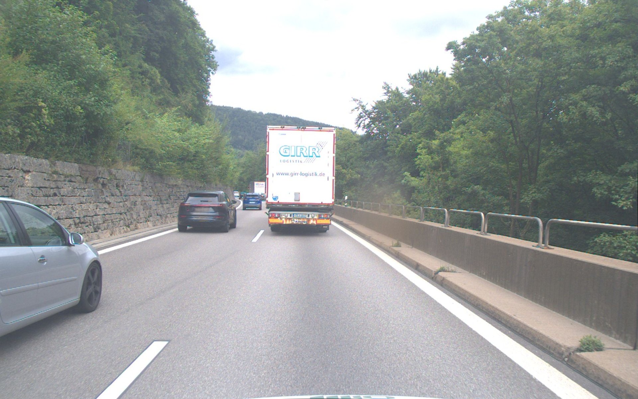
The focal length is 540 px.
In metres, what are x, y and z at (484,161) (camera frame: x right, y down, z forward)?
(8.63, -1.78, 28.79)

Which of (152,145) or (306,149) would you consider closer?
(306,149)

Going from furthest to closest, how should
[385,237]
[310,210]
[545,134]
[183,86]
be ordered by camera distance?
[183,86] > [310,210] > [545,134] > [385,237]

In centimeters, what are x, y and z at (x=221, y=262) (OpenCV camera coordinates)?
(-233, 143, 1221)

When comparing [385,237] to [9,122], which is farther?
[385,237]

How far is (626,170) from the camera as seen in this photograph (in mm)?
14068

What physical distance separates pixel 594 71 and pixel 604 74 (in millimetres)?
368

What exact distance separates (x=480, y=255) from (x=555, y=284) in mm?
2832

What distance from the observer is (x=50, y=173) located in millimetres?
14013

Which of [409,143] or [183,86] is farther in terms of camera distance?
[183,86]

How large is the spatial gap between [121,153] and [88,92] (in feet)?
15.9

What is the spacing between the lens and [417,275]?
10555mm

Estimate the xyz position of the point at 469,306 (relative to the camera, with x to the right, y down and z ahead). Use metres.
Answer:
(2.08, 1.51, 7.69)

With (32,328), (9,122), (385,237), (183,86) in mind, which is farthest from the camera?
(183,86)

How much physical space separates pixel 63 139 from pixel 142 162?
310 inches

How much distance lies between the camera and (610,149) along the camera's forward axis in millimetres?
16024

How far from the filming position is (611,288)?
5696 mm

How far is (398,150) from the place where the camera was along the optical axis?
170ft

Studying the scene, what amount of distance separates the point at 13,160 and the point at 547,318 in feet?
37.9

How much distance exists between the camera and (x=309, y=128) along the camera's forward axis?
1935 centimetres

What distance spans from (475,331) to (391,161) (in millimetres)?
48187

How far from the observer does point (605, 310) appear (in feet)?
19.0

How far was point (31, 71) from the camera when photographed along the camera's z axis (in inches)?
587
